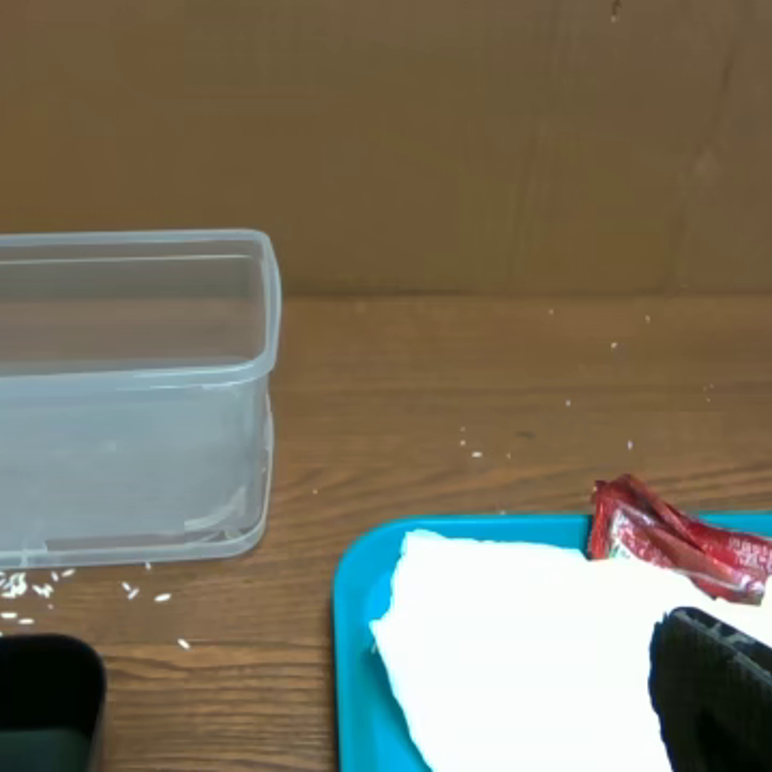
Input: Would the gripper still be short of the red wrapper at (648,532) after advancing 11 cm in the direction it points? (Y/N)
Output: Y
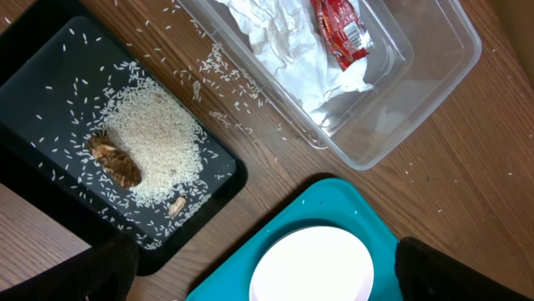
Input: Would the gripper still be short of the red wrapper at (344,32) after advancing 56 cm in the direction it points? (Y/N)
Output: N
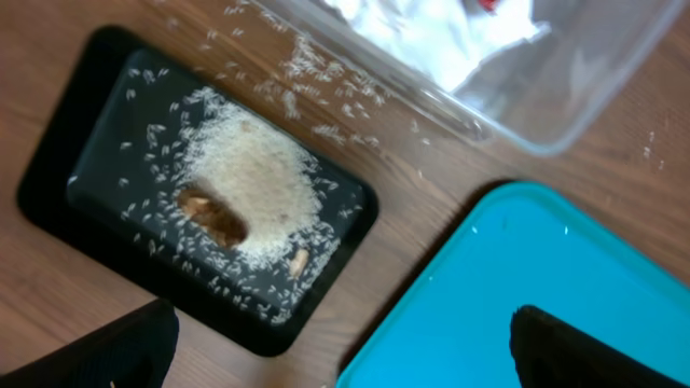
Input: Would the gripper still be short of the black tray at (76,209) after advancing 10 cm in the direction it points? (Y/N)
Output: Y
